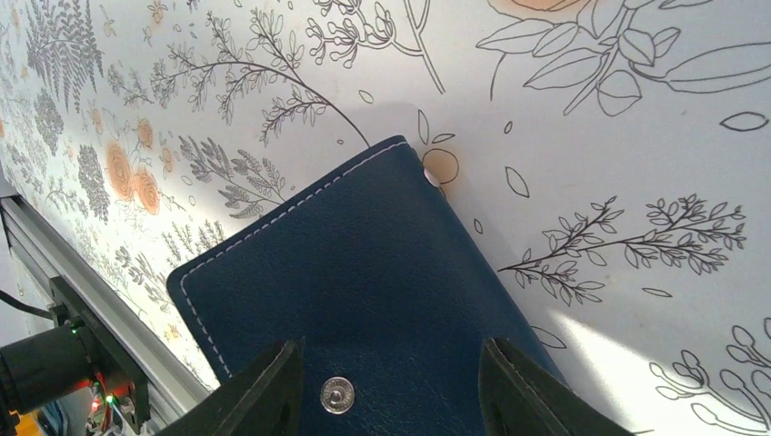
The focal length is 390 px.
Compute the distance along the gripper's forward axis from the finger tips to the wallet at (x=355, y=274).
0.7 in

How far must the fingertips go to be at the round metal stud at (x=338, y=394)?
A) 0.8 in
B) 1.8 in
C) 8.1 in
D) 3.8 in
A)

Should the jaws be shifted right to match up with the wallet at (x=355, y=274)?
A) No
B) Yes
A)

